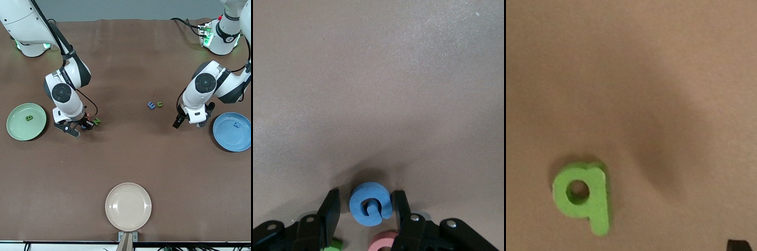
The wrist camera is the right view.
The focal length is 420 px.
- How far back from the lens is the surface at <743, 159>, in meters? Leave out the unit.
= 0.184
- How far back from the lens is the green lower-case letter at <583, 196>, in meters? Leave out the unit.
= 0.191
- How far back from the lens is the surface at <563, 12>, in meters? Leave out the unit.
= 0.171
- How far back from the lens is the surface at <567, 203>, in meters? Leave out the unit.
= 0.185
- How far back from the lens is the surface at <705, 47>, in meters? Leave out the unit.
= 0.173
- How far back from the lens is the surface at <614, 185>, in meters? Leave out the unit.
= 0.189
